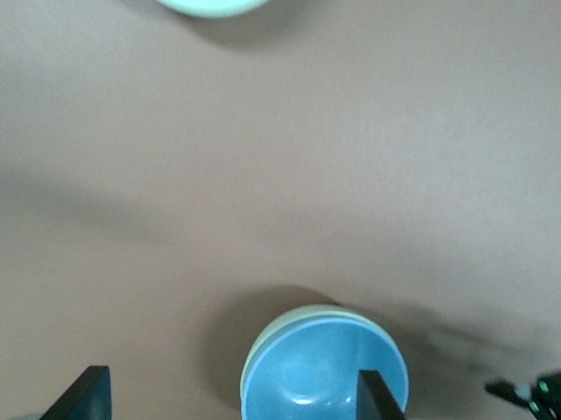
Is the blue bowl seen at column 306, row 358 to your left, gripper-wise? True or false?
false
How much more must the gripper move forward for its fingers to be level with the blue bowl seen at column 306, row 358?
It's 205 millimeters.
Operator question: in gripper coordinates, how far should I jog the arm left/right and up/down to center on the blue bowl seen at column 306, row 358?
Shift 51 millimeters to the right and 68 millimeters down.
